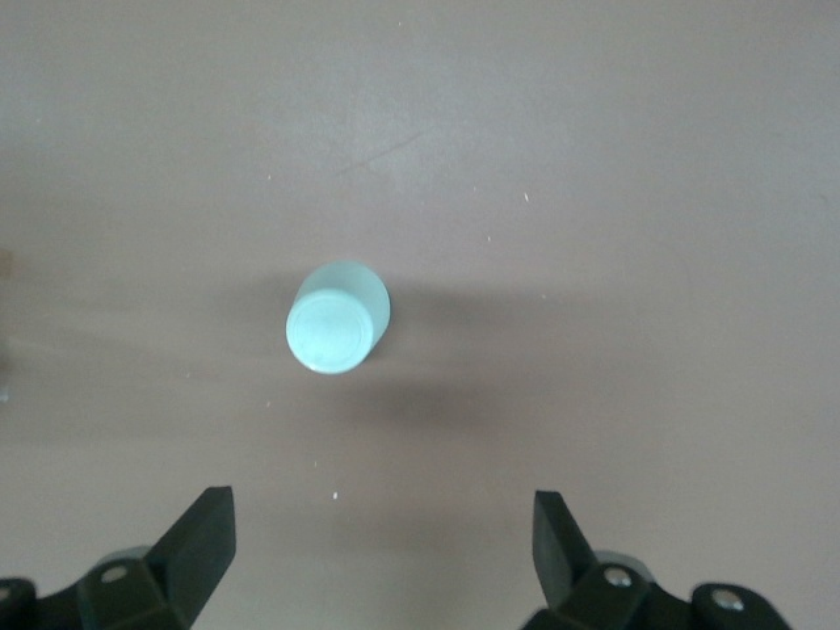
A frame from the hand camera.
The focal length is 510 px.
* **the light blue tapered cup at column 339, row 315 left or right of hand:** left
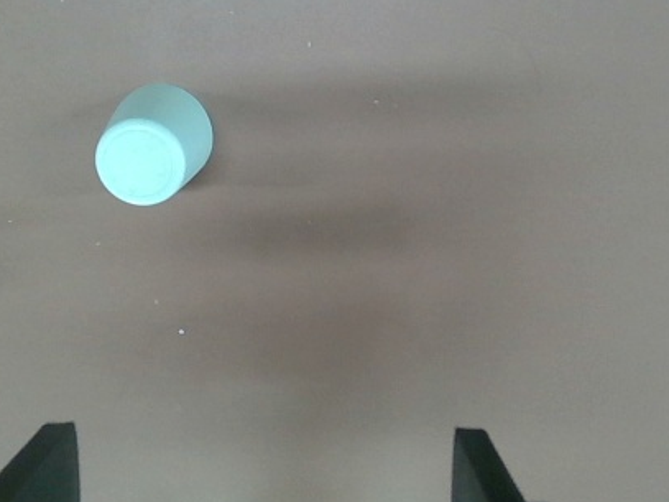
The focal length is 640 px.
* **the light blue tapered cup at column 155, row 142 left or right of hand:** left
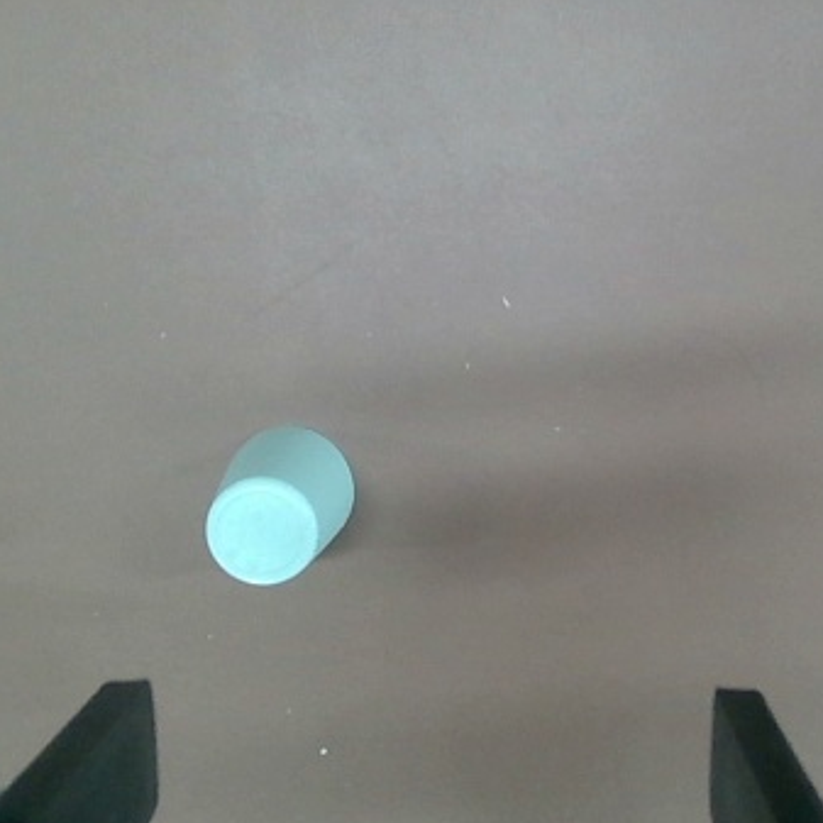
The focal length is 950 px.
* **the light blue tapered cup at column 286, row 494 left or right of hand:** left
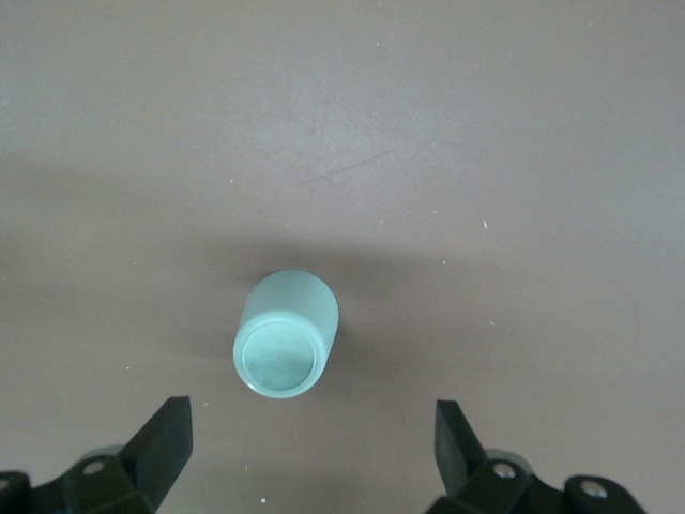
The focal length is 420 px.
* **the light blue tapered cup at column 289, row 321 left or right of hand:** left
